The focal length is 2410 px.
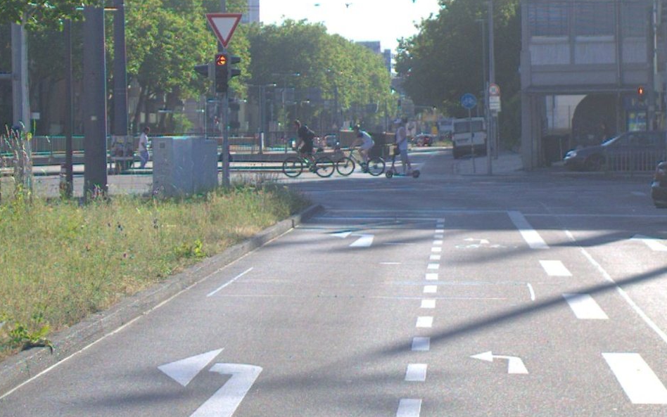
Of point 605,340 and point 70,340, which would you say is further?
point 605,340

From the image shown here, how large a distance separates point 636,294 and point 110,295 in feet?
19.1

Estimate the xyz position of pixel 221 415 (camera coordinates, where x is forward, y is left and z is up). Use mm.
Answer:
(12886, 600, -1099)

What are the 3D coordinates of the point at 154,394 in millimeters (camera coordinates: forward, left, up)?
(13765, 1022, -1059)

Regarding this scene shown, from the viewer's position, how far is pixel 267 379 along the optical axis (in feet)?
48.1

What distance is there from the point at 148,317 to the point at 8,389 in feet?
18.2

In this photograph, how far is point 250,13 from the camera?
51.0 meters

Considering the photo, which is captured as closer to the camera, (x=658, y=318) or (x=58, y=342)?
(x=58, y=342)

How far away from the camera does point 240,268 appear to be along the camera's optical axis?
25978 mm

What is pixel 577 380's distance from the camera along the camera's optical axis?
584 inches

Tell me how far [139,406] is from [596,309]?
8129 millimetres

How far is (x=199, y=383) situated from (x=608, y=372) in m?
2.66

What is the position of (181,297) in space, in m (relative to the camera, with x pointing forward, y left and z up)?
(20.85, 1.32, -0.76)

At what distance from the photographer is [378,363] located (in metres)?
15.8

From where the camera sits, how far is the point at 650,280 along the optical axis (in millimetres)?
24955

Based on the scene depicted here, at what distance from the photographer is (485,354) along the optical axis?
649 inches

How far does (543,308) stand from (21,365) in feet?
23.6

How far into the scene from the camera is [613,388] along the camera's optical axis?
1438 cm

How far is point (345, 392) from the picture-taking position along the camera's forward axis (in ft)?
46.1

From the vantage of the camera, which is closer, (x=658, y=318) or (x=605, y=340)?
(x=605, y=340)

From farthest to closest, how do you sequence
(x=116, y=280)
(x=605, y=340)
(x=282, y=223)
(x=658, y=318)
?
(x=282, y=223) → (x=116, y=280) → (x=658, y=318) → (x=605, y=340)

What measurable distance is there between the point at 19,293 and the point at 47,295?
0.37 m

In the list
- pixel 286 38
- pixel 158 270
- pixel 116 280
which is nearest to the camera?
pixel 116 280
